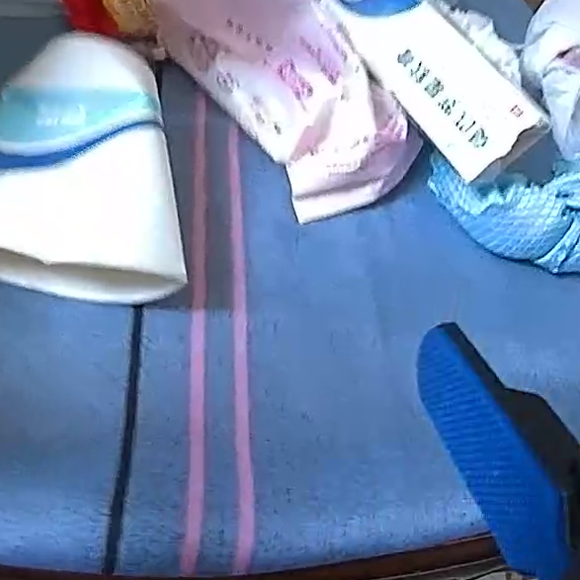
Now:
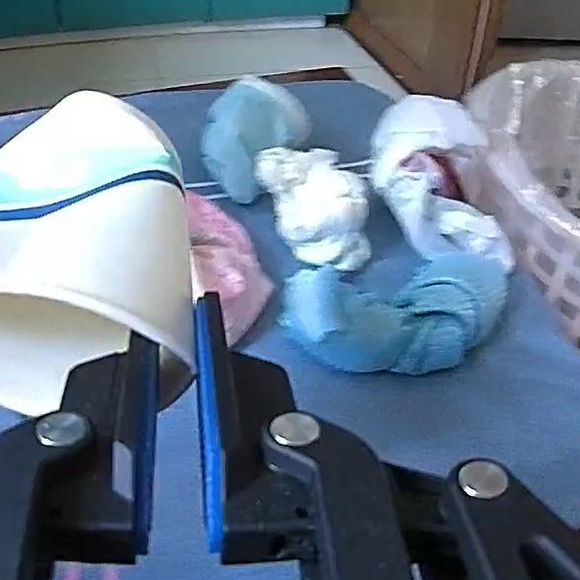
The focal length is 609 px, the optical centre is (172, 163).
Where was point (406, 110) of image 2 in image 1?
[568, 3]
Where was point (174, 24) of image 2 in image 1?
out of view
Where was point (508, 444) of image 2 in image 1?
out of view
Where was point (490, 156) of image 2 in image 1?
out of view
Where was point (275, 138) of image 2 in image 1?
out of view
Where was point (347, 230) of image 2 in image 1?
hidden
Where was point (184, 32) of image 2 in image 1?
out of view
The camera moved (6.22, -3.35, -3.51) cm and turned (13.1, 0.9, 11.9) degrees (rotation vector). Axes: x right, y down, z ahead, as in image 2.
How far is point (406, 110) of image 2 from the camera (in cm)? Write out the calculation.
Same point in image 1: (568, 3)
Lens distortion: too large to triangulate
Depth by eye ≈ 32.2 cm
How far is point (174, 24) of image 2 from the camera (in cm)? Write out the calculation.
Same point in image 1: out of view, so can't triangulate
Depth by eye ≈ 167.4 cm
